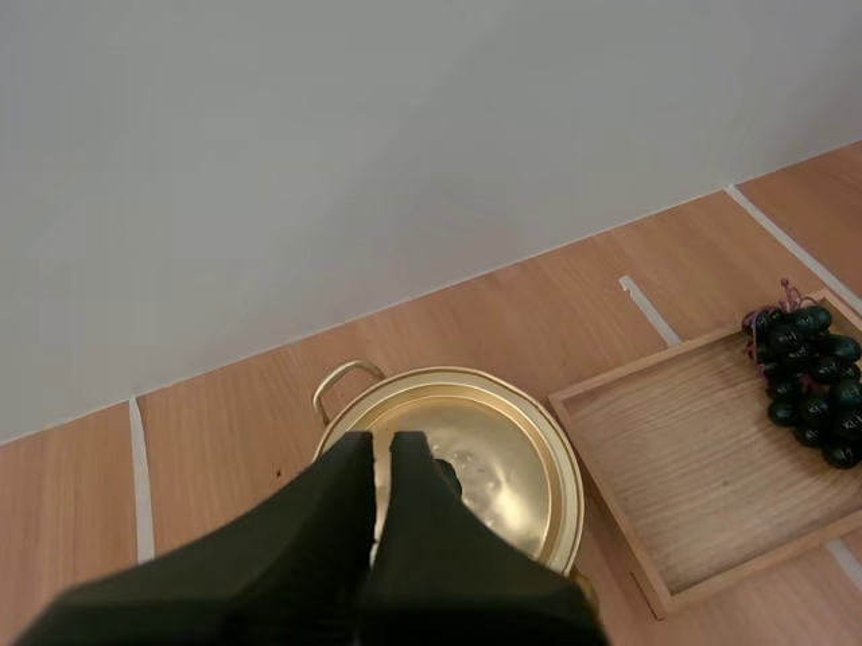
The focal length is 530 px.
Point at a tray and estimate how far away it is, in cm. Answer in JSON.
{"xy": [714, 497], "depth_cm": 36.4}
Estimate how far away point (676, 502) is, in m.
0.363
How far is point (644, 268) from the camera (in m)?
0.493
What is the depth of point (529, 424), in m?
0.336
